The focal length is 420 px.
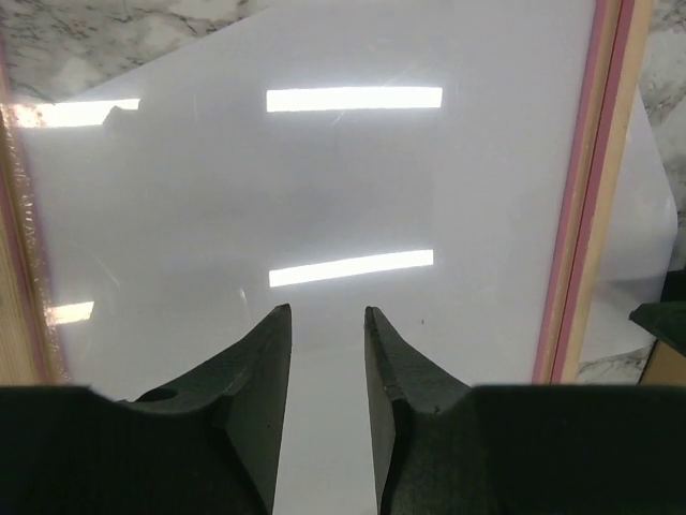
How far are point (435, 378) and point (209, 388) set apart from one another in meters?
0.04

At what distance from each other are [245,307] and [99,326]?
68 millimetres

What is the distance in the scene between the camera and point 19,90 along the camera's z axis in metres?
0.16

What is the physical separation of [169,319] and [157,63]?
0.381 feet

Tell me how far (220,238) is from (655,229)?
32.7cm

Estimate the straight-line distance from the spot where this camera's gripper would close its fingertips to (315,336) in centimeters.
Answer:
9.4

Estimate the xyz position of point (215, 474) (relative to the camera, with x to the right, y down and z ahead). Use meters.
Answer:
(-0.019, 0.030, 0.059)

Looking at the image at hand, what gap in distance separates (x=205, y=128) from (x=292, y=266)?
0.261ft

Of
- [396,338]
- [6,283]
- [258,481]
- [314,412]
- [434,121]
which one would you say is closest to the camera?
[258,481]

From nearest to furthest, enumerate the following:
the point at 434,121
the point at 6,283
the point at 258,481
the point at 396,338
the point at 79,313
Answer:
1. the point at 258,481
2. the point at 396,338
3. the point at 6,283
4. the point at 79,313
5. the point at 434,121

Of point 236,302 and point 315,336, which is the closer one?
point 236,302

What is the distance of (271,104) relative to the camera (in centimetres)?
19.6

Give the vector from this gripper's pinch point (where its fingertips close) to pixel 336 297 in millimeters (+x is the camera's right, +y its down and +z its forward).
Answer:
(1, 1, 88)

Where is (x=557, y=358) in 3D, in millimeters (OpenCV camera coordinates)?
(155, 70, 306)

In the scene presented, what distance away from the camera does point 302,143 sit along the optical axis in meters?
0.21

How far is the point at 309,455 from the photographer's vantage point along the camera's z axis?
0.26 metres

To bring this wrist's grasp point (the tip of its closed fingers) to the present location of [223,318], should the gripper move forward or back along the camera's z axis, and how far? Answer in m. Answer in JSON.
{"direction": "forward", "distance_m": 0.068}

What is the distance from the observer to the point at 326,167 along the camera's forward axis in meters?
0.21

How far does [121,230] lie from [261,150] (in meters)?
0.07

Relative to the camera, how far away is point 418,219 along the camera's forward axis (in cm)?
24.3

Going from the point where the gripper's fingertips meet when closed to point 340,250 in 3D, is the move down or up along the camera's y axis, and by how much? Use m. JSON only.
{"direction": "up", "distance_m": 0.026}

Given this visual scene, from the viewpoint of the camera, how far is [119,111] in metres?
0.17

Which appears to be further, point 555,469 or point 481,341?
point 481,341

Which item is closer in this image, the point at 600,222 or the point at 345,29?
the point at 345,29

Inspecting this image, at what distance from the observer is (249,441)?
7.6 cm

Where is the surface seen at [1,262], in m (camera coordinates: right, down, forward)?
(-0.137, 0.000, 0.165)

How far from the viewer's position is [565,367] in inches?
11.91
